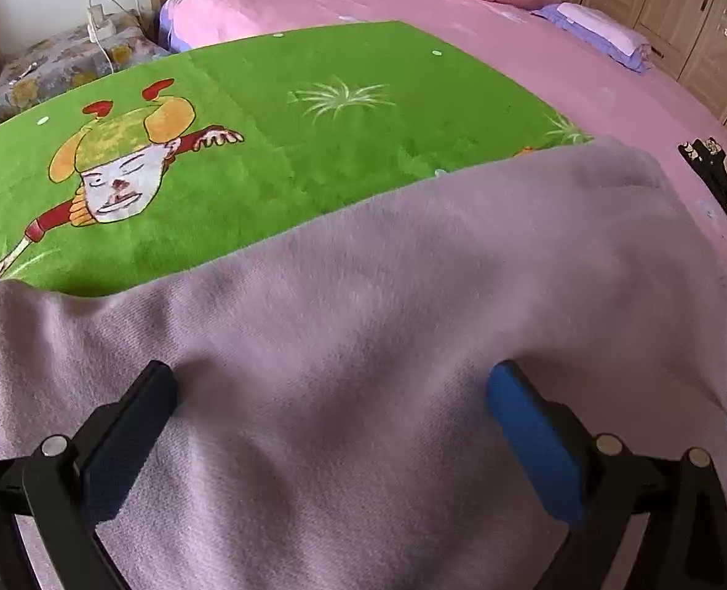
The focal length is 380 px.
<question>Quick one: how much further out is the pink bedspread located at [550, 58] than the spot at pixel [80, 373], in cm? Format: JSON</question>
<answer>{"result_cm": 51.3}</answer>
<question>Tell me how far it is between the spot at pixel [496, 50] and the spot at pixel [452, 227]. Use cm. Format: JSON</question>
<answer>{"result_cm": 62.2}</answer>
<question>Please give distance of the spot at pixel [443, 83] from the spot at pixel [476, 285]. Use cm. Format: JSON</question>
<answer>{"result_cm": 20.5}</answer>
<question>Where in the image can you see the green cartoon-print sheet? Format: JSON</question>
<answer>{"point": [274, 119]}</answer>
